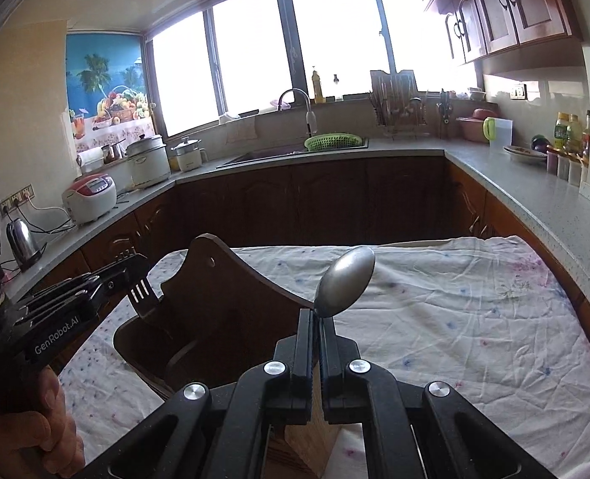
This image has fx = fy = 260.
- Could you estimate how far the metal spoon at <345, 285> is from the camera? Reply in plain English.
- Looking through the camera, the metal spoon at <345, 285> is about 4.1 inches away.
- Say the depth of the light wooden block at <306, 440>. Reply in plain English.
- From the viewpoint of this photo, the light wooden block at <306, 440> is 4.3 inches away.
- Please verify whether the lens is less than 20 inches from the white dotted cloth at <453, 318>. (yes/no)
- yes
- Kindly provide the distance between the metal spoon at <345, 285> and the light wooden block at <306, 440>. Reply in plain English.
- Straight-line distance, the metal spoon at <345, 285> to the light wooden block at <306, 440>: 3.6 inches.
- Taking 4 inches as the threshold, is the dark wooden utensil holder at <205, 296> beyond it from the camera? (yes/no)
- yes
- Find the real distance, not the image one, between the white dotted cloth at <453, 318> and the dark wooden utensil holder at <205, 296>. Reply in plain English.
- The 3D distance between the white dotted cloth at <453, 318> and the dark wooden utensil holder at <205, 296> comes to 10.9 inches.
